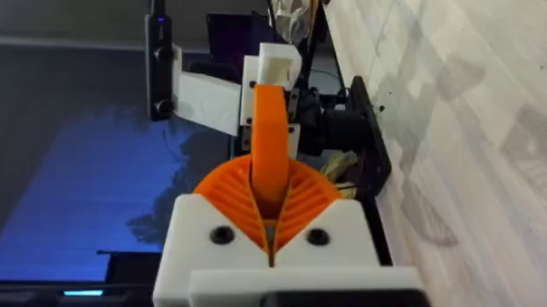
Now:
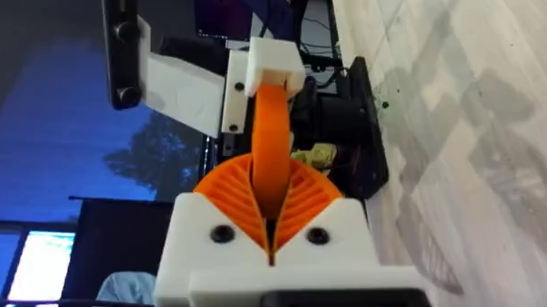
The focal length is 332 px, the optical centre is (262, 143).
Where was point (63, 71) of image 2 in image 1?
[93, 134]
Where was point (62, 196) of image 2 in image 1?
[87, 254]
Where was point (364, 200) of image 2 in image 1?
[374, 198]
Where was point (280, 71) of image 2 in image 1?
[283, 59]
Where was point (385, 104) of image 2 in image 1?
[381, 108]
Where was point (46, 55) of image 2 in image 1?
[78, 121]
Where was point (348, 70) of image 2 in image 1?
[349, 89]
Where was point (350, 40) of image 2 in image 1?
[349, 66]
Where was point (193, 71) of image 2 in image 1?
[216, 82]
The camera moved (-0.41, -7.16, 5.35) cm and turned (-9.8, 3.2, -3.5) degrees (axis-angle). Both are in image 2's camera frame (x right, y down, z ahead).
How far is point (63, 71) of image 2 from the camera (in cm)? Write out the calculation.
In image 1: (93, 134)
Lens distortion: small
Without the rotation = (93, 134) rotated by (9.8, -3.2, 3.5) degrees = (67, 64)
Disparity in y = 64 - 71 = -7 px, too small to triangulate
Depth by eye ≈ 262.4 cm
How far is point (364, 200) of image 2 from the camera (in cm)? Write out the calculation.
In image 1: (374, 198)
Lens distortion: small
Without the rotation = (374, 198) rotated by (9.8, -3.2, 3.5) degrees = (350, 146)
Disparity in y = 146 - 200 = -54 px
Pixels from centre = 146 - 143 = 3 px
Depth = (focal length · move down - pixels from centre · move ahead) / disparity = (332 · (-7.16) - 3 · 5.35) / (-54) = (-2377.12 - 16.05) / (-54) = -2393.17 / (-54) = 44.3 cm
